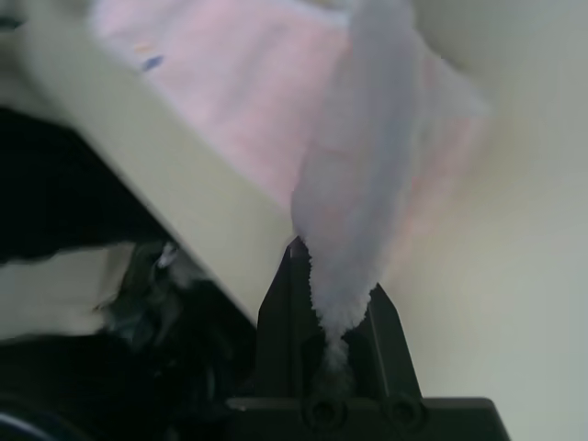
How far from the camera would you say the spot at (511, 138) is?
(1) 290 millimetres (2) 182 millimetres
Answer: 2
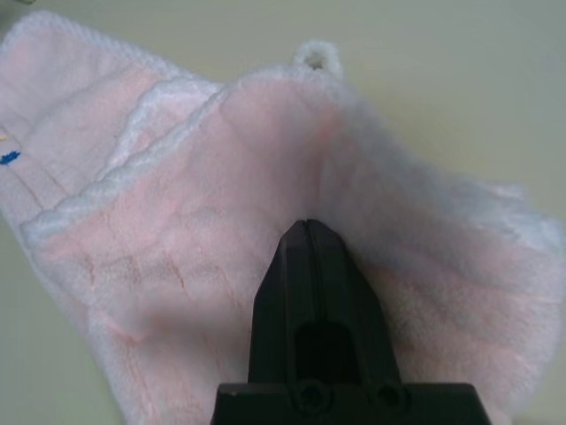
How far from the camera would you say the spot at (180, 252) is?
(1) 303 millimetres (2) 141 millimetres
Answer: 2
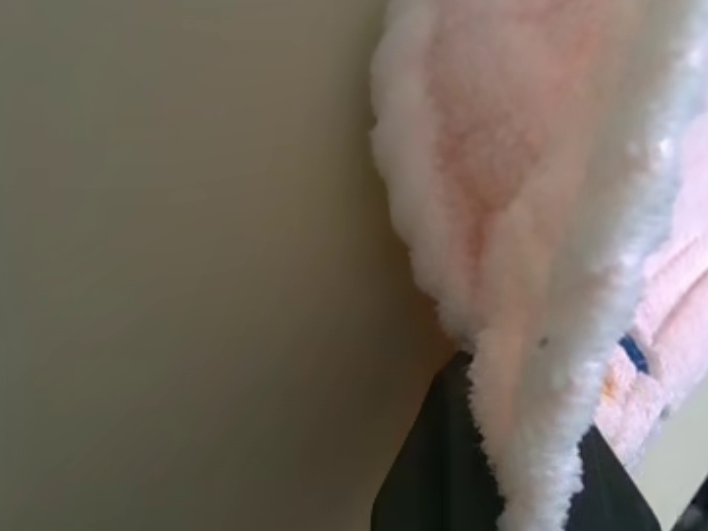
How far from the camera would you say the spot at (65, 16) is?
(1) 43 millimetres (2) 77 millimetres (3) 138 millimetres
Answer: 2
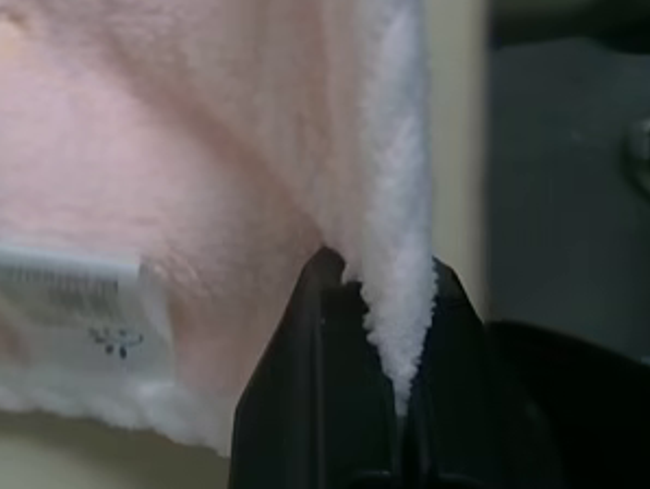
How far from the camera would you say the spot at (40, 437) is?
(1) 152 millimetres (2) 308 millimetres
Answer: 1
